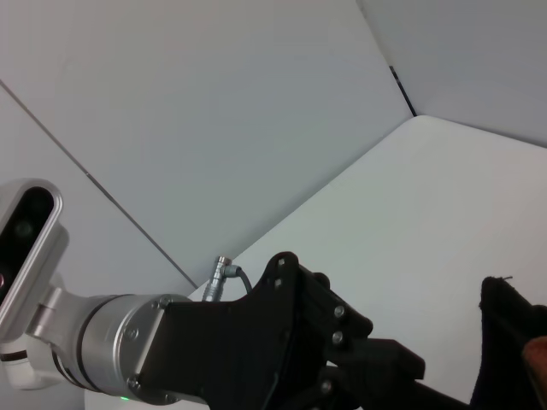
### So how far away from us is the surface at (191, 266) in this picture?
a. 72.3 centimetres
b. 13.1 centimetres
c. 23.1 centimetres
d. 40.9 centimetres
a

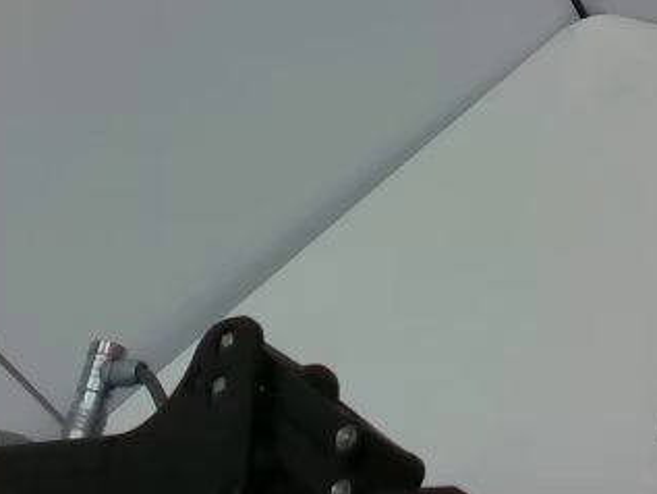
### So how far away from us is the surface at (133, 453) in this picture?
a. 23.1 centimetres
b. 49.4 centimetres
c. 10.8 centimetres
a

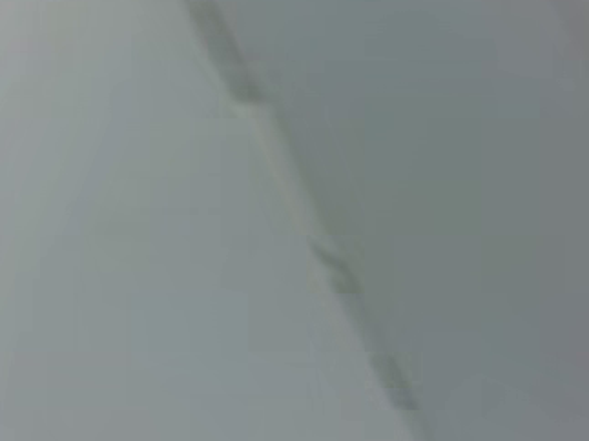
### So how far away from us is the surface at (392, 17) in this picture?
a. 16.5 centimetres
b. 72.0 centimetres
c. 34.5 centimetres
b

